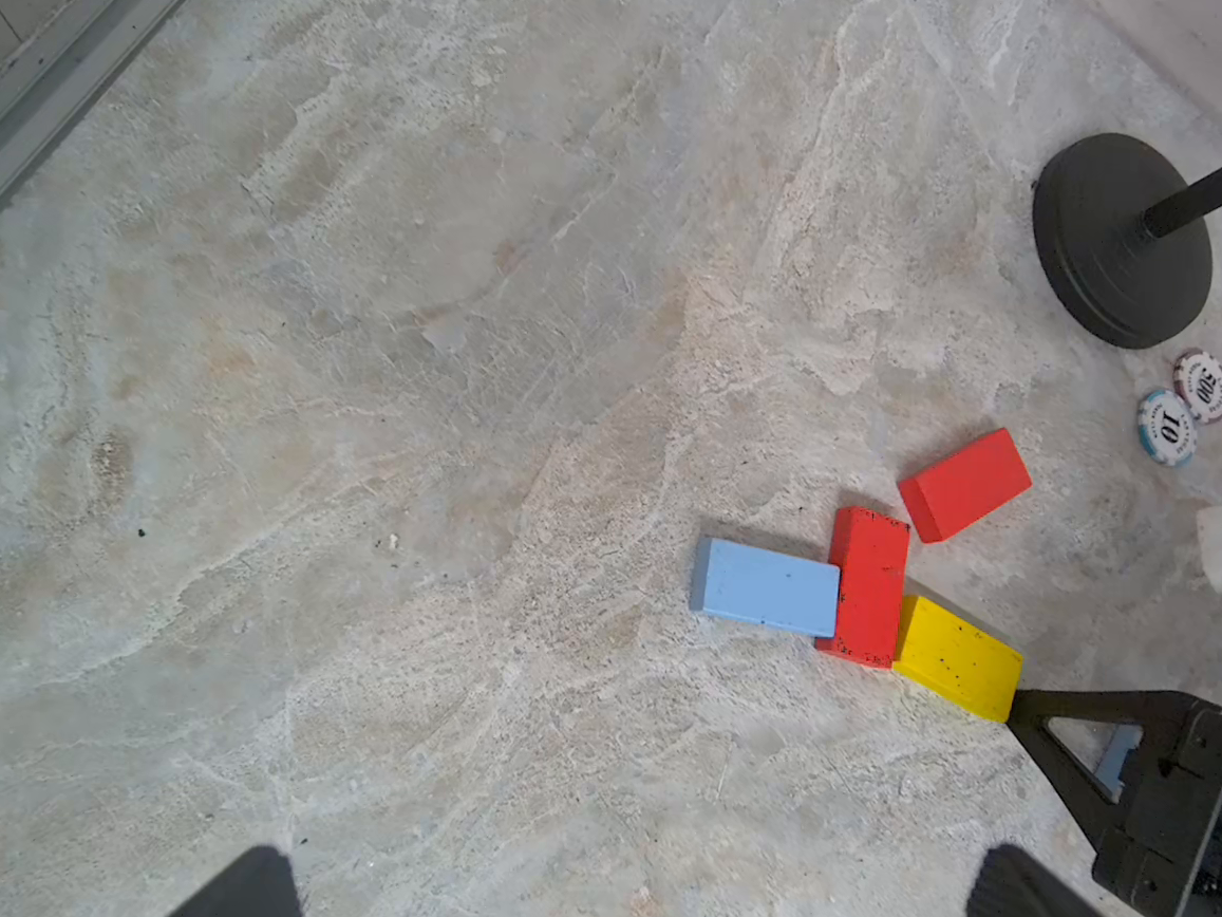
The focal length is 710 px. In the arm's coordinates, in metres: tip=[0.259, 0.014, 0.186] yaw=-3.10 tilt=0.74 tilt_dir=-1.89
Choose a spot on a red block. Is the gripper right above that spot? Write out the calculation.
Red block: pixel (964, 486)
Going straight down, the gripper lands at: (489, 720)
Offset right in the image ~ 0.203 m
Offset up in the image ~ 0.087 m
Image right, in the arm's axes = (cos(yaw), sin(yaw)) = (cos(-3.10), sin(-3.10)) = (-0.999, -0.042)
Image up, in the arm's axes = (-sin(yaw), cos(yaw)) = (0.042, -0.999)
Move = offset right * image right + offset up * image up = 0.203 * (-0.999, -0.042) + 0.087 * (0.042, -0.999) = (-0.199, -0.095) m
Goal = tip + move = (0.259, 0.014) + (-0.199, -0.095) = (0.060, -0.081) m
Length of the move = sqrt((-0.199)**2 + (-0.095)**2) = 0.221 m
Lined up (within 0.02 m)? 0.221 >= 0.02, so no
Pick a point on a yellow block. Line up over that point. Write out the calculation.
Yellow block: pixel (951, 658)
Going straight down, the gripper lands at: (489, 720)
Offset right in the image ~ 0.191 m
Offset up in the image ~ 0.017 m
Image right, in the arm's axes = (cos(yaw), sin(yaw)) = (cos(-3.10), sin(-3.10)) = (-0.999, -0.042)
Image up, in the arm's axes = (-sin(yaw), cos(yaw)) = (0.042, -0.999)
Move = offset right * image right + offset up * image up = 0.191 * (-0.999, -0.042) + 0.017 * (0.042, -0.999) = (-0.190, -0.025) m
Goal = tip + move = (0.259, 0.014) + (-0.190, -0.025) = (0.069, -0.011) m
Length of the move = sqrt((-0.190)**2 + (-0.025)**2) = 0.192 m
Lined up before moving (within 0.02 m)? 0.192 >= 0.02, so no
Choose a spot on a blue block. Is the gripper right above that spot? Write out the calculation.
Blue block: pixel (760, 587)
Going straight down, the gripper lands at: (489, 720)
Offset right in the image ~ 0.103 m
Offset up in the image ~ 0.045 m
Image right, in the arm's axes = (cos(yaw), sin(yaw)) = (cos(-3.10), sin(-3.10)) = (-0.999, -0.042)
Image up, in the arm's axes = (-sin(yaw), cos(yaw)) = (0.042, -0.999)
Move = offset right * image right + offset up * image up = 0.103 * (-0.999, -0.042) + 0.045 * (0.042, -0.999) = (-0.101, -0.049) m
Goal = tip + move = (0.259, 0.014) + (-0.101, -0.049) = (0.158, -0.035) m
Length of the move = sqrt((-0.101)**2 + (-0.049)**2) = 0.112 m
Lined up (within 0.02 m)? 0.112 >= 0.02, so no
